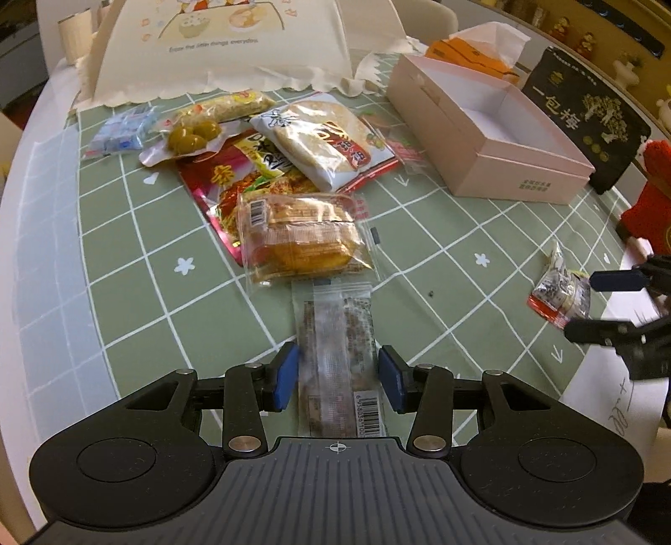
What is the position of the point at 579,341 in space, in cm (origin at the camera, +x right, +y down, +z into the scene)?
(16.5, 4.4, 16.2)

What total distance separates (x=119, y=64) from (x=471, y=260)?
483mm

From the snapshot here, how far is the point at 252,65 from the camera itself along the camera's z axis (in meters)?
0.321

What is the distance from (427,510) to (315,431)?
0.355 feet

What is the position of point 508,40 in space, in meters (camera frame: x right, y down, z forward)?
(0.288, -0.398, 0.353)

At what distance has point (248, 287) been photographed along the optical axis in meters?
0.186

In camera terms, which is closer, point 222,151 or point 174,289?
point 174,289

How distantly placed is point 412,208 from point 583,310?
17.9 centimetres

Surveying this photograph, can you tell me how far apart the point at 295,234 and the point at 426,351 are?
0.347 ft

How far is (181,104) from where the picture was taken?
0.292 m

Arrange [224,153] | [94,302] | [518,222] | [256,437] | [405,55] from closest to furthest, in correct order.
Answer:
[256,437]
[94,302]
[224,153]
[518,222]
[405,55]

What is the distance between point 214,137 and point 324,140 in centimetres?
10.4

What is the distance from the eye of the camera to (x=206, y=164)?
224 mm

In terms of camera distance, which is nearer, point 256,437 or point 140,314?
point 256,437

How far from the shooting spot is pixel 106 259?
0.178 meters

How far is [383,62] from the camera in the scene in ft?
1.476

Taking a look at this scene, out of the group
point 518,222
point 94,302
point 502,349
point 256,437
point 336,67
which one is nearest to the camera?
point 256,437

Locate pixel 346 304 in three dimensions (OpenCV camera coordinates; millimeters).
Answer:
(5, 16, 179)

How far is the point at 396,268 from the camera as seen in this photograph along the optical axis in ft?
0.694

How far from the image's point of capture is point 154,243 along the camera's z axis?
19.1 centimetres

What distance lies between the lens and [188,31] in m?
0.278

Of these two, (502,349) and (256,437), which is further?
(502,349)

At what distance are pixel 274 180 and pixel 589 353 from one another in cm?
29.6
